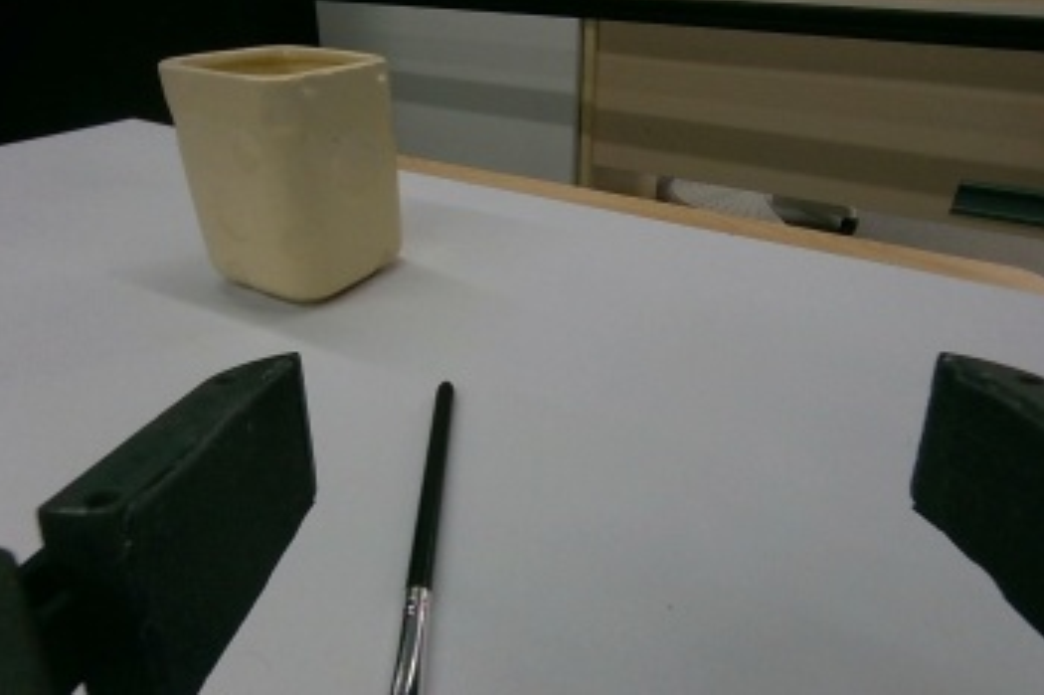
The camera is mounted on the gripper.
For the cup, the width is 9.8 cm.
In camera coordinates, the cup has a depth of 26.9 cm.
